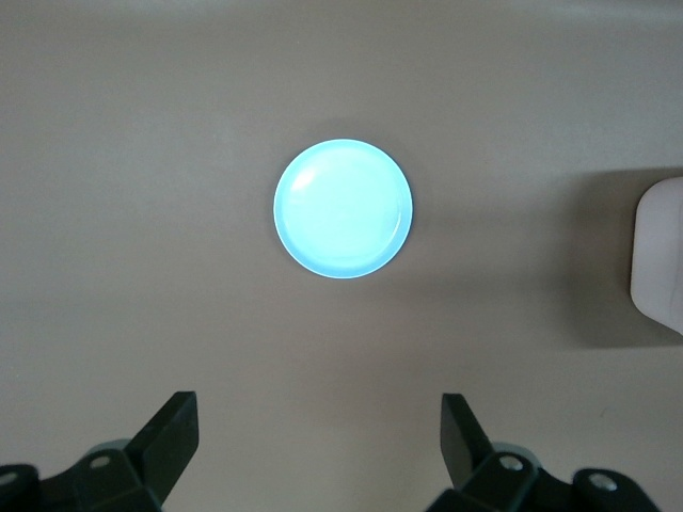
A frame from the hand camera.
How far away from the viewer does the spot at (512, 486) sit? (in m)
0.095 m.
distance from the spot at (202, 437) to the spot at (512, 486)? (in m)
Estimated: 0.633 m.
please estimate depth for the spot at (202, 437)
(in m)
Roughly 0.630 m from the viewpoint.
